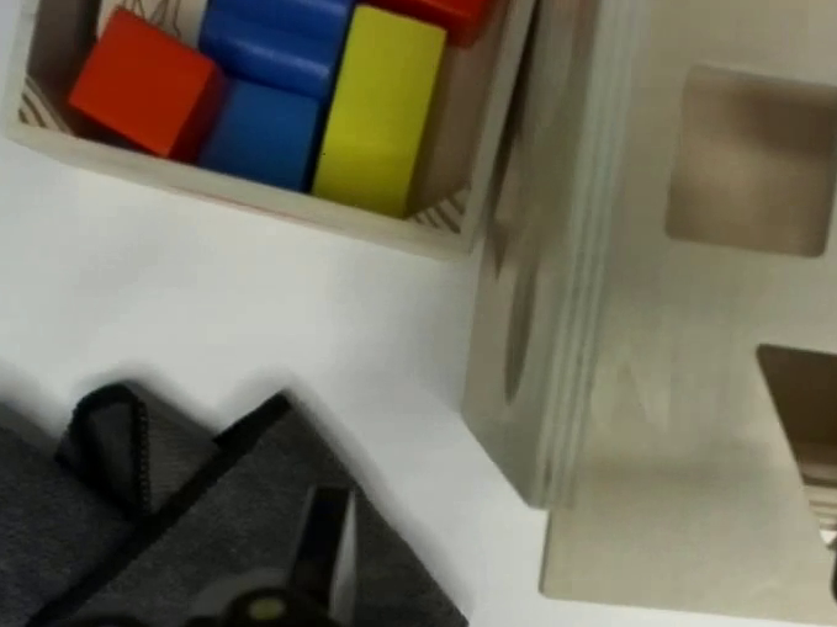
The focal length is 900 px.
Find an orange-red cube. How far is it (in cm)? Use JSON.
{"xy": [143, 83], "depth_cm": 24.2}
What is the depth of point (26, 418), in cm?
31.1
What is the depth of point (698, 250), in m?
0.185
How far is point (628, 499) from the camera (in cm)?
19.1
